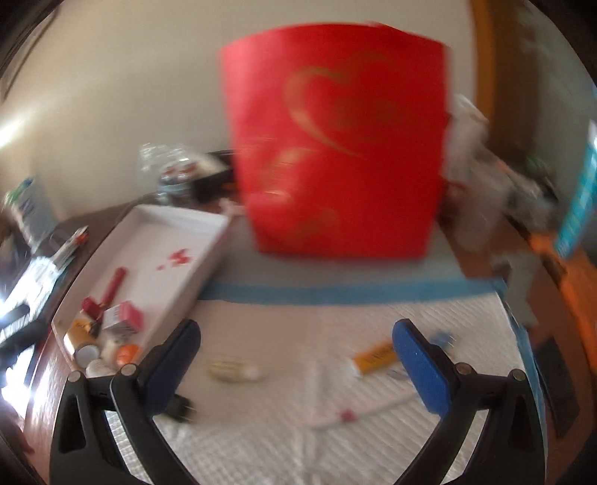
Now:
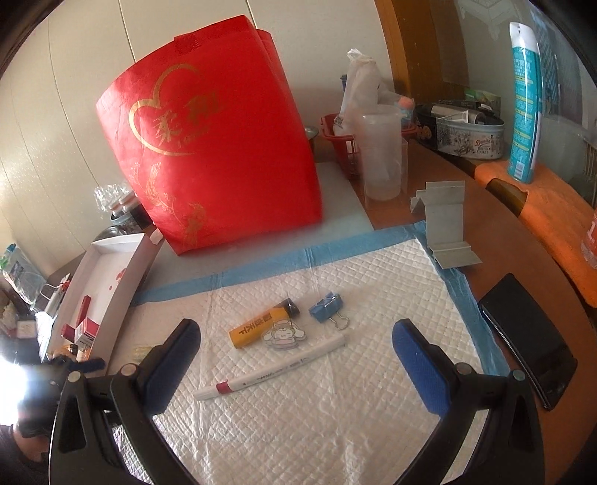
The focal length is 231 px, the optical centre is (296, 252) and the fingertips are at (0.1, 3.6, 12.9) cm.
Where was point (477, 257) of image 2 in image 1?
[536, 318]
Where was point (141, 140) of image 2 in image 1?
[296, 114]
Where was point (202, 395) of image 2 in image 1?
[317, 424]
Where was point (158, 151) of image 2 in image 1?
[318, 136]
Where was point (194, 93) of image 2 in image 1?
[384, 95]
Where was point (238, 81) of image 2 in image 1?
[425, 107]
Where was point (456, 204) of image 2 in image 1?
[530, 271]
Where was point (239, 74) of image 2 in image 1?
[428, 101]
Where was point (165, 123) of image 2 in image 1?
[341, 109]
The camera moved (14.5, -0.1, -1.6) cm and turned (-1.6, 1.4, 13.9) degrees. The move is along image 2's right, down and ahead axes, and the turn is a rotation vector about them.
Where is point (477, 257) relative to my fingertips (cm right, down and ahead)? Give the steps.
Match in image 1: (536, 318)
Lens distortion: too large to triangulate
Estimated depth ≈ 20.4 cm
Right of the camera ≈ 20.8 cm
Down from the camera ≈ 0.6 cm
From the fingertips = (right, down, depth) - fingertips = (20.8, 0.6, 20.4) - (0.1, 3.6, 12.9) = (20.7, -3.0, 7.5) cm
Between the fingers? no
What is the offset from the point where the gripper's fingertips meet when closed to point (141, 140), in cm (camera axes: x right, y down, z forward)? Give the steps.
Match in image 1: (296, 114)
Lens distortion: too large to triangulate
Estimated depth ≈ 20.1 cm
Right of the camera ≈ -18.2 cm
Down from the camera ≈ -13.1 cm
From the fingertips = (right, down, depth) - fingertips = (-18.2, -13.1, 20.1) - (0.1, 3.6, 12.9) = (-18.3, -16.7, 7.2) cm
Between the fingers? no
